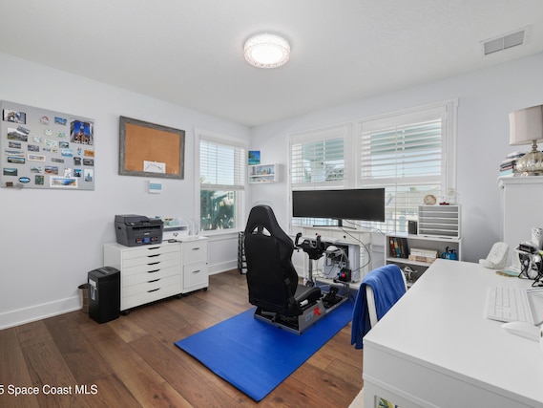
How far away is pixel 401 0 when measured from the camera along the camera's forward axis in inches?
70.3

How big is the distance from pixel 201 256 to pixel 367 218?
218 centimetres

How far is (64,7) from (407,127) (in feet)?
11.2

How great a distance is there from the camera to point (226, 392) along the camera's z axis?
1680 millimetres

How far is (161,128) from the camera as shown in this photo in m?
3.59

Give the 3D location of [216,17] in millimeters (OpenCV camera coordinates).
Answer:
(-414, -1395, 1973)

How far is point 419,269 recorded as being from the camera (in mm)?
3078

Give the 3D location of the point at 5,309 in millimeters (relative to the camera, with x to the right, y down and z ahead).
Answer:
(-2511, 991, 2508)

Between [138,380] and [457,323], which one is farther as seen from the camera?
[138,380]

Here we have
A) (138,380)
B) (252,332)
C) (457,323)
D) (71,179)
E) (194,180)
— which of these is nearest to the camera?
(457,323)

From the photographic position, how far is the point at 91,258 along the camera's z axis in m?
3.02

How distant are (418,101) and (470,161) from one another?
92cm

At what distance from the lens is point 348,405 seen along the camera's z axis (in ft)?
5.08

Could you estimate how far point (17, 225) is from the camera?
2564mm

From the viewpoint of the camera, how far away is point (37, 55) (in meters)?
2.52

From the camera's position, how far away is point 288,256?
6.98 feet

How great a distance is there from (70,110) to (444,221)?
416 centimetres

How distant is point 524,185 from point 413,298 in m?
1.32

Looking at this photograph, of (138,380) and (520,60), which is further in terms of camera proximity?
(520,60)

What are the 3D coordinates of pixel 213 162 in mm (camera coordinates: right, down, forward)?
(-957, -676, 4338)

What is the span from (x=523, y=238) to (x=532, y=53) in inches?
75.2

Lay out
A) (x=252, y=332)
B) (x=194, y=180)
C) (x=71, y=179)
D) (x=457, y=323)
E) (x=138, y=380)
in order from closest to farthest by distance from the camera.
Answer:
(x=457, y=323) < (x=138, y=380) < (x=252, y=332) < (x=71, y=179) < (x=194, y=180)

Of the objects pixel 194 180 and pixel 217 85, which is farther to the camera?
pixel 194 180
